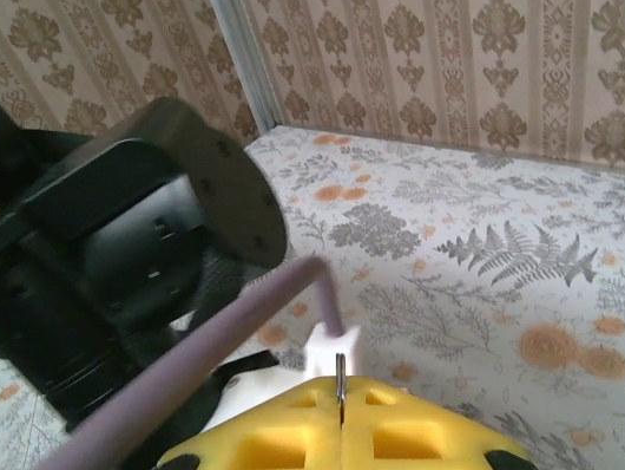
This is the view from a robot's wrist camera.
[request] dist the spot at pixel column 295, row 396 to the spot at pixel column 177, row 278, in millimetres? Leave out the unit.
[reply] 78
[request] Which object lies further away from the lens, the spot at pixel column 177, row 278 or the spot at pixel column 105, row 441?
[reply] spot at pixel column 177, row 278
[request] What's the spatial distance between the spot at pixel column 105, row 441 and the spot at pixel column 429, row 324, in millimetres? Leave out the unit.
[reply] 386
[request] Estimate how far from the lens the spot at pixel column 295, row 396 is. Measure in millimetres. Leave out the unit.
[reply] 82
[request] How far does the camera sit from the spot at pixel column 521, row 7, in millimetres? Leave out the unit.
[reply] 520
